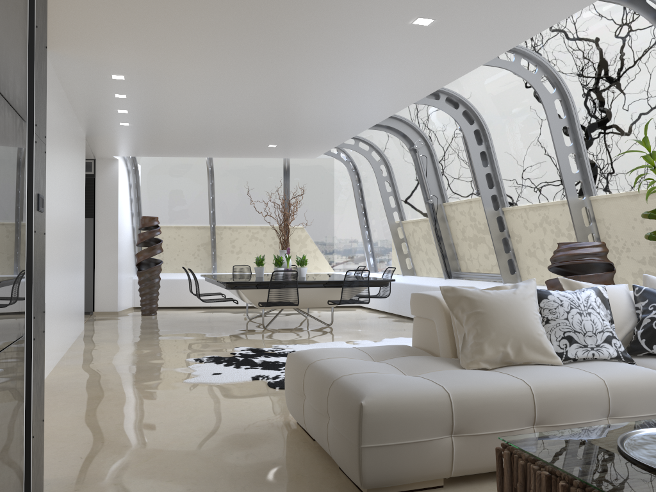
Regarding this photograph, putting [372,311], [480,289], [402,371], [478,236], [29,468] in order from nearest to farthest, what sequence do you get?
[29,468]
[402,371]
[480,289]
[478,236]
[372,311]

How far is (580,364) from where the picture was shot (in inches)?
127

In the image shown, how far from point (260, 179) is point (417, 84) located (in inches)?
247

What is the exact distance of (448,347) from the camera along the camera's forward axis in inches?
140

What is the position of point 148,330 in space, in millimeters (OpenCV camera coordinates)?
(-2644, 1244, 8389)

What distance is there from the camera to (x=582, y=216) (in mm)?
6091

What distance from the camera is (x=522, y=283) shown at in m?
3.50

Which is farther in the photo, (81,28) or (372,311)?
(372,311)

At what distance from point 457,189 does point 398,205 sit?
2.06 m

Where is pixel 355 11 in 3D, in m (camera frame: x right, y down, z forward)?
(0.21, -1.73, 4.19)

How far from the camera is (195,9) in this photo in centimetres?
415

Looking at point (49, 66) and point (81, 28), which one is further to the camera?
point (49, 66)

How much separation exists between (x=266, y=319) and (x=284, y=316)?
0.67m

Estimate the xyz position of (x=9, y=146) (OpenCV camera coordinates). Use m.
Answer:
(-1.02, -0.32, 1.82)

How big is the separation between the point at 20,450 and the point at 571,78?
5804mm

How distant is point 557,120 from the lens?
237 inches

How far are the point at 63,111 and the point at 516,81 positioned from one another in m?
5.04

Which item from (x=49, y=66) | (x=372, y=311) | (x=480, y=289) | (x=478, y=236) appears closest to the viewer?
(x=480, y=289)

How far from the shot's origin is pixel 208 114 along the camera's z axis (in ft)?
23.7

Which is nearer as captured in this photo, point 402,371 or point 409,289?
point 402,371

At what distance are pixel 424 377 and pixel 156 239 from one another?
868 cm

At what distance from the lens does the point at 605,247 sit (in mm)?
5169

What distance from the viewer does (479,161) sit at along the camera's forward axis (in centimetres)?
748
